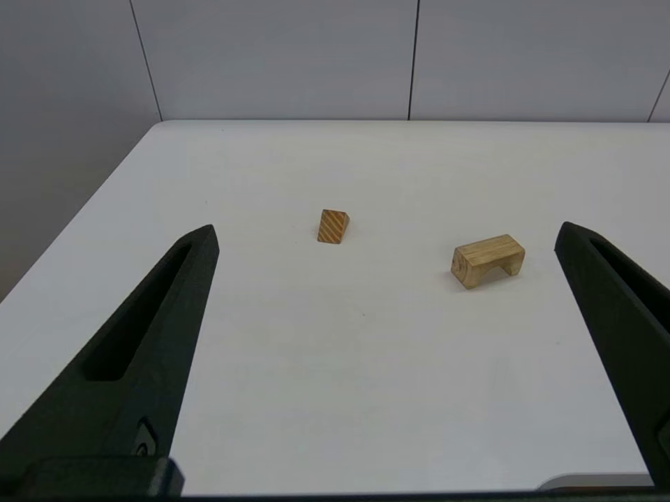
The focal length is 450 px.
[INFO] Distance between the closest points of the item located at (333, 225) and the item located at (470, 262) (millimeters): 117 mm
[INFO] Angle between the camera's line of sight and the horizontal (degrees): 38°
